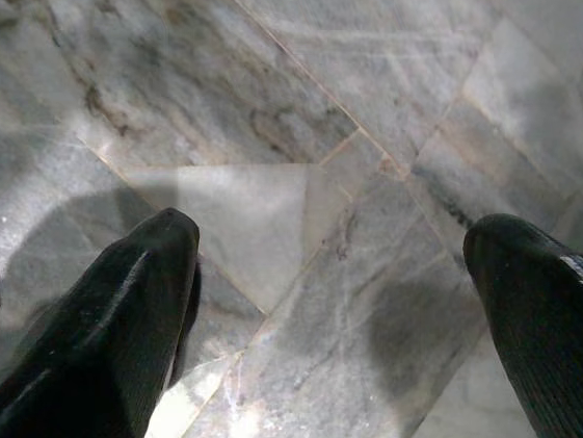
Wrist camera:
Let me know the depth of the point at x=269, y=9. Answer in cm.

65.2 centimeters

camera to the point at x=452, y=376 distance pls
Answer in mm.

724 millimeters

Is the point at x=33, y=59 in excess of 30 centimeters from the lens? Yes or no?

Yes

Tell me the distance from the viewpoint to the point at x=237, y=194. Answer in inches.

25.4 inches

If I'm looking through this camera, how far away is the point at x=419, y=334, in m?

0.709 meters

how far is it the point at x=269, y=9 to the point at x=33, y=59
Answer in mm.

354 millimeters

